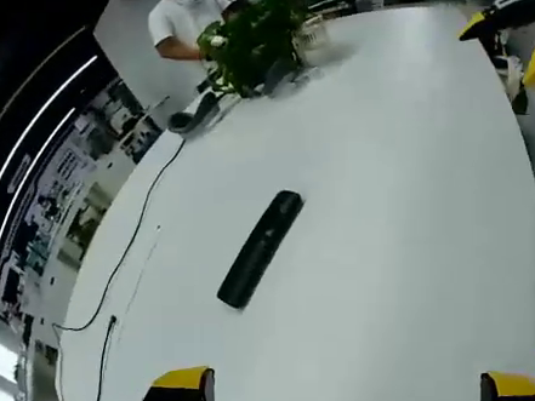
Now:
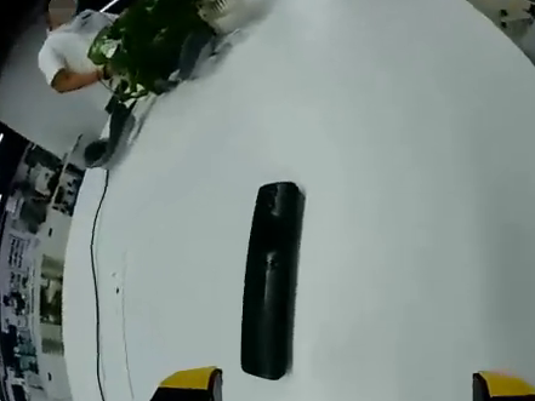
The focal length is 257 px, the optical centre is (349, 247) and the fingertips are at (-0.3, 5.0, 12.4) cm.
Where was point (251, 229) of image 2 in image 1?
[262, 216]
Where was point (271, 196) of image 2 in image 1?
[283, 199]
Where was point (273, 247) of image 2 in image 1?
[273, 227]
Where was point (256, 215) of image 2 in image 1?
[270, 207]
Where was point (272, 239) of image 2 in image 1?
[274, 223]
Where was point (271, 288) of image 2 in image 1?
[257, 256]
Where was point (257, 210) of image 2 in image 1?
[271, 205]
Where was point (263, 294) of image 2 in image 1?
[250, 259]
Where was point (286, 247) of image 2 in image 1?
[278, 233]
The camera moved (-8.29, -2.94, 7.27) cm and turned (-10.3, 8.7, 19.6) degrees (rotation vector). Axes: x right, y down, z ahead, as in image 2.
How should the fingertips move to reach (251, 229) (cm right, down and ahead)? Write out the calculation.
Match in image 1: (262, 216)
Lens distortion: small
Without the rotation = (262, 216) rotated by (10.3, -8.7, -19.6) degrees = (199, 206)
Shift in x = 199 − 251 = -52 px
Pixels from centre = 199 − 349 = -150 px
Depth = (focal length × move right − pixels from centre × move ahead) / shift = (257 × (-8.29) − (-150) × 7.27) / (-52) = (-2130.53 − (-1090.5)) / (-52) = -1040.03 / (-52) = 20.0 cm
Right of the camera ≈ -8.1 cm
Down from the camera ≈ -1.4 cm
From the fingertips = (right, down, depth) − fingertips = (-8.1, -1.4, 20.0) − (-0.3, 5.0, 12.4) = (-7.8, -6.4, 7.6) cm
Between the fingers? no
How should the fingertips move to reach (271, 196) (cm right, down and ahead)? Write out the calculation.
Match in image 1: (283, 199)
Lens distortion: small
Without the rotation = (283, 199) rotated by (10.3, -8.7, -19.6) degrees = (214, 181)
Shift in x = 214 − 271 = -57 px
Pixels from centre = 214 − 349 = -135 px
Depth = (focal length × move right − pixels from centre × move ahead) / shift = (257 × (-8.29) − (-135) × 7.27) / (-57) = (-2130.53 − (-981.45)) / (-57) = -1149.08 / (-57) = 20.2 cm
Right of the camera ≈ -6.5 cm
Down from the camera ≈ -4.1 cm
From the fingertips = (right, down, depth) − fingertips = (-6.5, -4.1, 20.2) − (-0.3, 5.0, 12.4) = (-6.2, -9.1, 7.8) cm
Between the fingers? no
